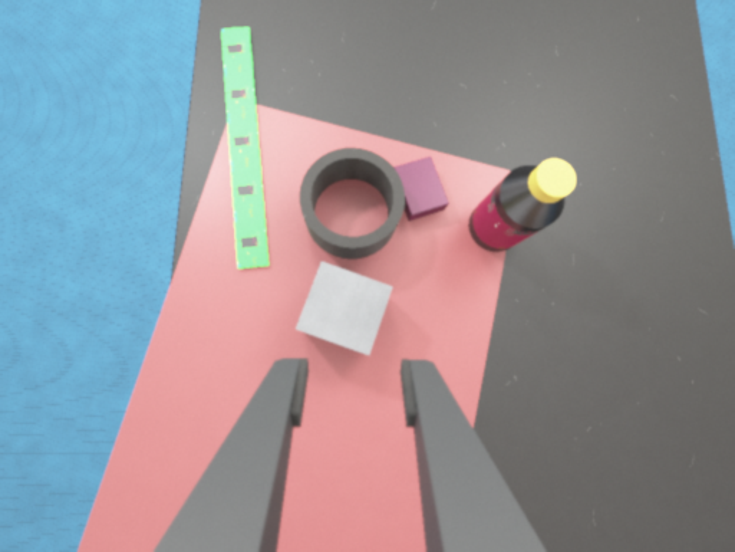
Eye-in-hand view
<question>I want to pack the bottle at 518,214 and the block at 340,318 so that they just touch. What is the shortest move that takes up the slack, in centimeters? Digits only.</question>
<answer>10.9</answer>
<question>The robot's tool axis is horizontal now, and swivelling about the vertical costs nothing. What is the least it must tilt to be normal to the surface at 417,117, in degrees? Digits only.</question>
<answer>90</answer>
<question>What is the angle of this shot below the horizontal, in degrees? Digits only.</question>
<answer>79</answer>
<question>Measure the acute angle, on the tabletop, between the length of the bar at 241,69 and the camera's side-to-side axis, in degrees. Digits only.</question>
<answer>83</answer>
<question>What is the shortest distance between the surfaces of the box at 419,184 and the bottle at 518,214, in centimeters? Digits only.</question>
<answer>2.8</answer>
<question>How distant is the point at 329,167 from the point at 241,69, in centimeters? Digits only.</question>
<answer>16.6</answer>
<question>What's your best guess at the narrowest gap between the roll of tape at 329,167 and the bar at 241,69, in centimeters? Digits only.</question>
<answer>4.0</answer>
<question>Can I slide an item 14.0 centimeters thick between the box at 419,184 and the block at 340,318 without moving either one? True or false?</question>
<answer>False.</answer>
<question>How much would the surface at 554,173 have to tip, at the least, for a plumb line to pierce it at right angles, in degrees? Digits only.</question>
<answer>0</answer>
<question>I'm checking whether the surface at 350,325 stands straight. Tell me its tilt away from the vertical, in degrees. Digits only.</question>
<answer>90</answer>
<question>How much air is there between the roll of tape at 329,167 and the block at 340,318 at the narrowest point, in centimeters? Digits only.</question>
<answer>1.9</answer>
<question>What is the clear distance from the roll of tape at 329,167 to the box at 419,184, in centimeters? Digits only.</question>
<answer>0.5</answer>
